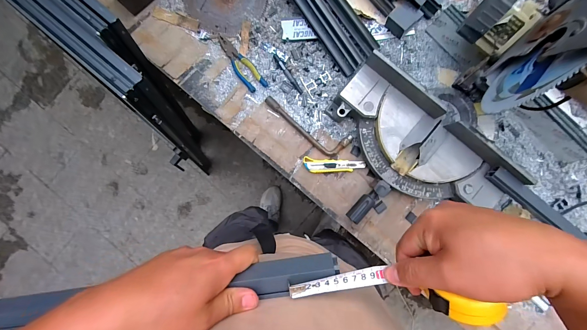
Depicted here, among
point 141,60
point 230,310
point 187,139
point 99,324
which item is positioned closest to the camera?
point 99,324

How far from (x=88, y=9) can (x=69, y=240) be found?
4.341ft

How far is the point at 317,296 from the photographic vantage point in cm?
29.5

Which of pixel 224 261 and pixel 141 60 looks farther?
pixel 141 60

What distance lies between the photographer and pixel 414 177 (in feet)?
2.146

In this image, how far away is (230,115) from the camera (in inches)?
28.99

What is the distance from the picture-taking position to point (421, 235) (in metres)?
0.263

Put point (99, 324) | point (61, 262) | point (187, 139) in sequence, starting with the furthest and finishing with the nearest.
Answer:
point (61, 262) → point (187, 139) → point (99, 324)

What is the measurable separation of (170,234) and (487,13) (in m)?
1.515

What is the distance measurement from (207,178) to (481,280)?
135.6 centimetres

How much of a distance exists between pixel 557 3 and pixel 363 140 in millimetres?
446

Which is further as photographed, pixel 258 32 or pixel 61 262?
pixel 61 262

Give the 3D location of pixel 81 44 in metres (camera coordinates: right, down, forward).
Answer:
(-0.440, -0.251, 0.552)

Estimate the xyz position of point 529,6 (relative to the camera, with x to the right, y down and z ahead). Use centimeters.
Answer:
(48.1, -32.2, 54.0)

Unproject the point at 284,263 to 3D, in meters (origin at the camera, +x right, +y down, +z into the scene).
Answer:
(-0.010, 0.114, 0.304)

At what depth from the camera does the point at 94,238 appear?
139.4 cm

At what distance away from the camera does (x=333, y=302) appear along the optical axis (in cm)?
29.1

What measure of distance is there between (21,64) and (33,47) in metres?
0.112

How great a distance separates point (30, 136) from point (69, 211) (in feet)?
1.406

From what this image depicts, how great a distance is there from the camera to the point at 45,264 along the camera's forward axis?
4.396 feet

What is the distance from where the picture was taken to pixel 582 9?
41.0cm

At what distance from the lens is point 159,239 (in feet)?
4.568

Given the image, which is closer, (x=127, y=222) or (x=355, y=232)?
(x=355, y=232)
